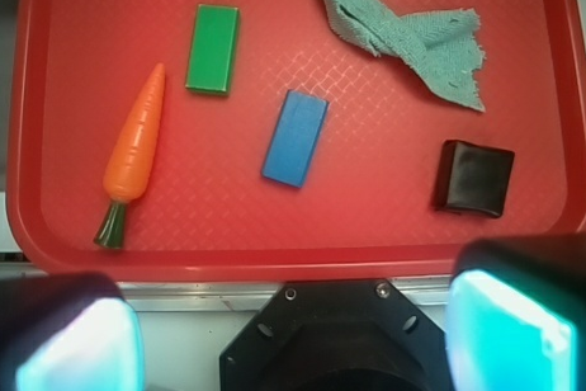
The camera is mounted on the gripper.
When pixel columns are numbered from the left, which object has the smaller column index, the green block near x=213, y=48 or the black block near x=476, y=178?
the green block

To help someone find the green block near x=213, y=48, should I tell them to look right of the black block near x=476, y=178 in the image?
no

